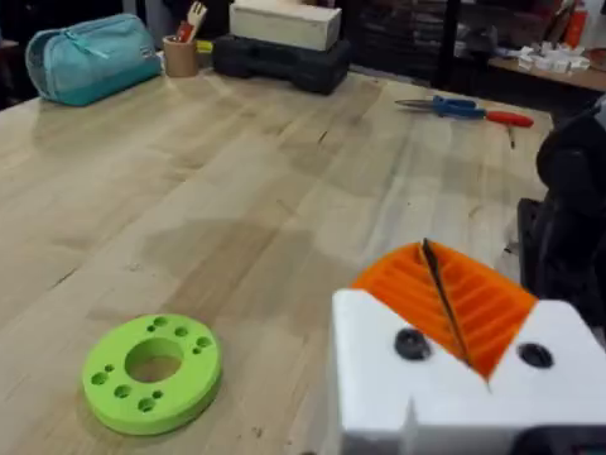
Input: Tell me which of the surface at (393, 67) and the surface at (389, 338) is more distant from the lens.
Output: The surface at (393, 67).
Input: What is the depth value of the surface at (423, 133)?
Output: 72.5 centimetres.
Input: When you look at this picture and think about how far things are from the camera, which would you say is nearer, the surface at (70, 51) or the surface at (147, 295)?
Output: The surface at (147, 295).
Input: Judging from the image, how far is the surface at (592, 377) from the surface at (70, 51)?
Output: 73.4 centimetres.
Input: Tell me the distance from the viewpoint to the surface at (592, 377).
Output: 10.5 centimetres.
